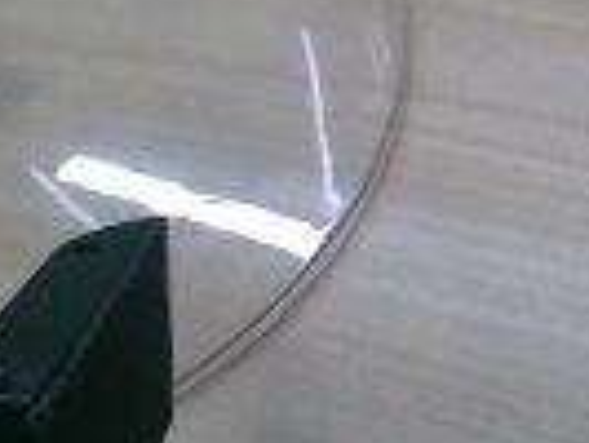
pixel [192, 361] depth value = 136 mm
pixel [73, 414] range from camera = 72 mm
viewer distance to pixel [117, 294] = 83 mm
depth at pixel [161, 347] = 95 mm
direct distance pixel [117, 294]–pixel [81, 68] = 99 mm
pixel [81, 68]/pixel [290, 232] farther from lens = pixel [81, 68]
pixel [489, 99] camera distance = 151 mm
